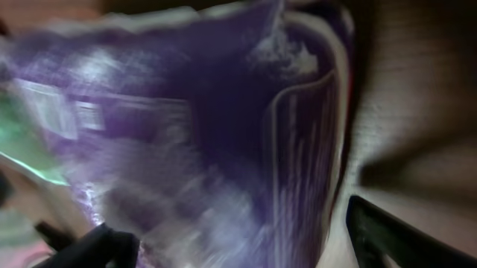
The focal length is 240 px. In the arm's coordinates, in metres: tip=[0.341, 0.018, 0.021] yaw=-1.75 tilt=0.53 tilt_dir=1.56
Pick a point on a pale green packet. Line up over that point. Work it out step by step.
Pale green packet: at (24, 152)
Where the gripper would land: (271, 173)
Error right in the picture ≈ -0.233 m
Error up in the picture ≈ -0.049 m (measured parallel to the ground, though from here the point appears above the landing spot)
Picture right, in the arm's axes = (cos(yaw), sin(yaw)) = (cos(-1.75), sin(-1.75)) = (-0.178, -0.984)
Picture up, in the arm's axes = (-sin(yaw), cos(yaw)) = (0.984, -0.178)
Move = error right × picture right + error up × picture up = -0.233 × (-0.178, -0.984) + (-0.049) × (0.984, -0.178) = (-0.007, 0.238) m
Goal = tip + move = (0.341, 0.018) + (-0.007, 0.238) = (0.334, 0.256) m
Length of the move = √((-0.007)² + 0.238²) = 0.238 m
Lined up before moving (within 0.02 m)? 0.238 ≥ 0.02, so no
